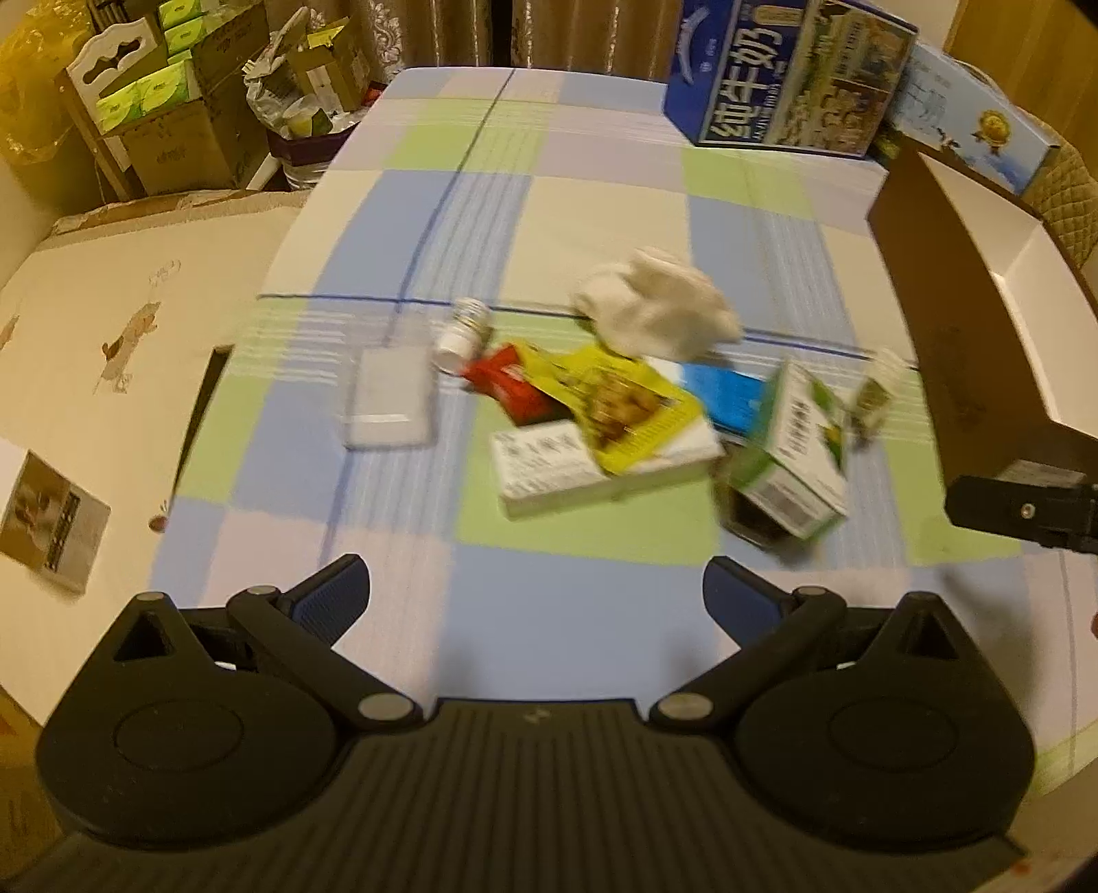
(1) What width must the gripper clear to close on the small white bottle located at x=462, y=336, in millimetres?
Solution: 30 mm
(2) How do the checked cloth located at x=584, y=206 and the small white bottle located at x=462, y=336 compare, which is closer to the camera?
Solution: the small white bottle
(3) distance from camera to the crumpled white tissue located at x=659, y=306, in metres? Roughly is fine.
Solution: 0.31 m
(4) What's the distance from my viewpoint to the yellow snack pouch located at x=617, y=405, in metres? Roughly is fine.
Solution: 0.28 m
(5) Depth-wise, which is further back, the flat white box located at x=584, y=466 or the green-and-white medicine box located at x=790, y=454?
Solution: the flat white box
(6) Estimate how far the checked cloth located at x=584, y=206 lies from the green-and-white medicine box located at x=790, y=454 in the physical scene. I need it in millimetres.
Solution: 294 mm
